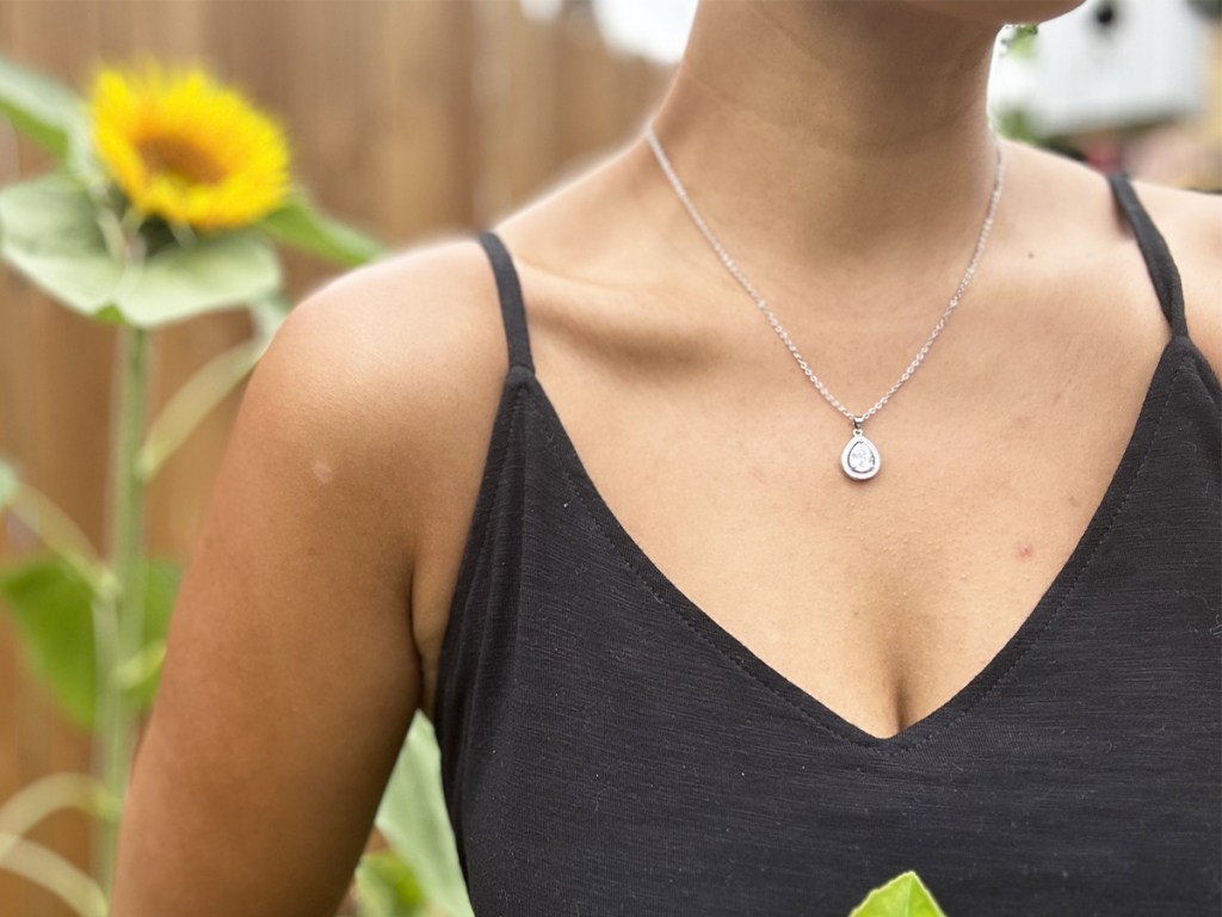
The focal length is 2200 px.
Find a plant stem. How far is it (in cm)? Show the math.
Pixel: (129, 584)
Endpoints: (109, 887), (134, 330)
Size in the image = sqrt((134 - 109)**2 + (887 - 330)**2) = 558 px
Real size ~ 29.1 cm
Distance = focal length * real size / size in the image = 2200 * 29.1 / 558 = 114.7 cm
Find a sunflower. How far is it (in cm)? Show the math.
Pixel: (187, 147)
Endpoints: (92, 93), (283, 198)
Size in the image = sqrt((283 - 92)**2 + (198 - 93)**2) = 218 px
Real size ~ 10.6 cm
Distance = focal length * real size / size in the image = 2200 * 10.6 / 218 = 107.0 cm
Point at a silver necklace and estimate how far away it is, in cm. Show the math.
Pixel: (858, 443)
Endpoints: (646, 135), (907, 379)
Size in the image = sqrt((907 - 646)**2 + (379 - 135)**2) = 357 px
Real size ~ 13.7 cm
Distance = focal length * real size / size in the image = 2200 * 13.7 / 357 = 84.4 cm
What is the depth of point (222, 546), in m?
0.849
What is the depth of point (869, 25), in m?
0.827
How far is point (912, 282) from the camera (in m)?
0.876
